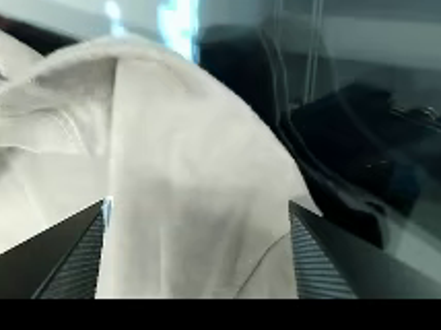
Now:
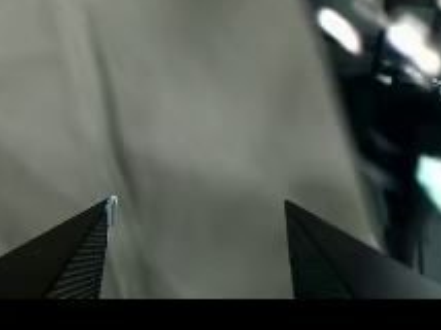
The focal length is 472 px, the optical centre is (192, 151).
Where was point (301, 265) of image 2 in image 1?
on the gripper
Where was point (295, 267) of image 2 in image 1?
on the gripper
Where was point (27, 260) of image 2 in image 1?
on the gripper
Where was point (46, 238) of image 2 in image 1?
on the gripper
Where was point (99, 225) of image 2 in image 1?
on the gripper
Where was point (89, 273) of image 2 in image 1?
on the gripper
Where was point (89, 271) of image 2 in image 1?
on the gripper
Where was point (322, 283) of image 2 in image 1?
on the gripper
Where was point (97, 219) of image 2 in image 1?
on the gripper
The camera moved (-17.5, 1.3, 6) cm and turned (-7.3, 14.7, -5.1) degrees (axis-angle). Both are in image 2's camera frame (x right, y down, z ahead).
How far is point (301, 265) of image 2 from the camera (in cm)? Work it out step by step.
Same point in image 1: it moves with the camera, so can't triangulate
Depth by eye ≈ 14.8 cm
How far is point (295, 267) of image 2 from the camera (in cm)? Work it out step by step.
Same point in image 1: it moves with the camera, so can't triangulate
Depth by eye ≈ 15.4 cm
